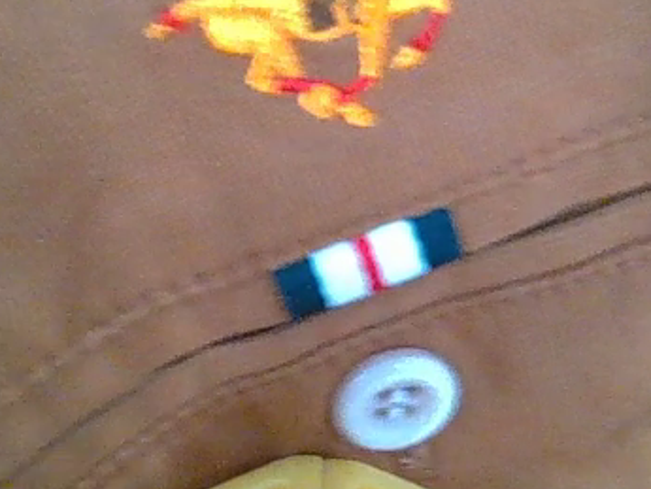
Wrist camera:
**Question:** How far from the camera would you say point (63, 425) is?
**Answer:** 9 cm or so.

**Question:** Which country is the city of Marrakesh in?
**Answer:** Morocco

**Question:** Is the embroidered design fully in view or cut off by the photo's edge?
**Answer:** Cut off at the top

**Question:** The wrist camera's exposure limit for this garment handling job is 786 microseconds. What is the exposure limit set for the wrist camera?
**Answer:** 786 microseconds

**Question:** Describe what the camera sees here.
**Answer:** This is a slightly blurry close-up of brown fabric with stitched seams running across it. A striped tag sits on a seam with a round white button below it, and some orange and red embroidery shows at the top. A yellow tip pokes in at the bottom edge.

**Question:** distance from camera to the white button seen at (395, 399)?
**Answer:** Its depth is about 9 cm.

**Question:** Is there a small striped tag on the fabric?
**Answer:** Yes, a small tag with dark, white and red stripes is on the fabric.

